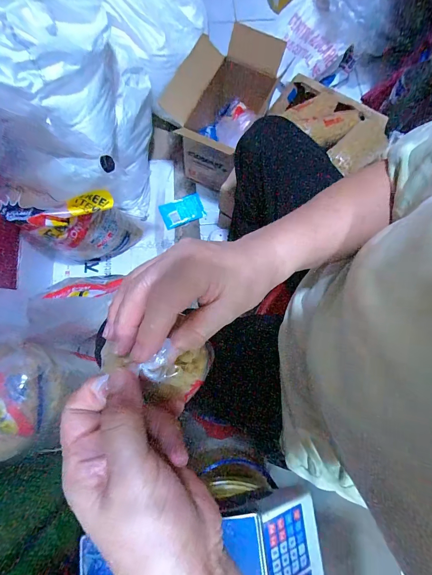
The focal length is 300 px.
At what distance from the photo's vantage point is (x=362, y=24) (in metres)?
0.86

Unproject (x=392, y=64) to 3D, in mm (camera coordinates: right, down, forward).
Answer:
(569, -720, 960)

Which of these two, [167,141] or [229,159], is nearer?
[229,159]

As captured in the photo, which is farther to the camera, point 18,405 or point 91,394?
point 18,405

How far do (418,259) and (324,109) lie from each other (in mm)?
690

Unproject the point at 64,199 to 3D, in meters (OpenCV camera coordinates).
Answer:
(-0.314, -0.184, 0.620)

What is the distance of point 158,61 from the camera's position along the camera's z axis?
755 millimetres

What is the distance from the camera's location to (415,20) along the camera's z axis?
858 millimetres

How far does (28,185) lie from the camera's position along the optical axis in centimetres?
59.0

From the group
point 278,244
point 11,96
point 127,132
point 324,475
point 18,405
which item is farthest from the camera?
point 127,132

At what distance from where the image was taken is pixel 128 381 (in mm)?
168

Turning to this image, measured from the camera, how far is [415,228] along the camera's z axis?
8.12 inches

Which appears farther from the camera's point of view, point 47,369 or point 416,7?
point 416,7

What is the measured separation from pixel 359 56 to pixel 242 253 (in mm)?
1094

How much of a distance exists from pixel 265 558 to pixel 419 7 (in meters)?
1.32

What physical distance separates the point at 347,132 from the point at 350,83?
46.9cm

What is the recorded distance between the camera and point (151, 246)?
2.849ft

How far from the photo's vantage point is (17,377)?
0.43 metres

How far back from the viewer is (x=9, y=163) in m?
0.56

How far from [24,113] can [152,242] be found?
42.4 cm

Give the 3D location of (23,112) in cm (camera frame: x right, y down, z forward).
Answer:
(-33.2, -30.3, 51.5)

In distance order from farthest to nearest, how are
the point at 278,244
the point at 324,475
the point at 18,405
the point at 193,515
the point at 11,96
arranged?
1. the point at 11,96
2. the point at 18,405
3. the point at 324,475
4. the point at 278,244
5. the point at 193,515

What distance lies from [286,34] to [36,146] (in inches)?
36.37
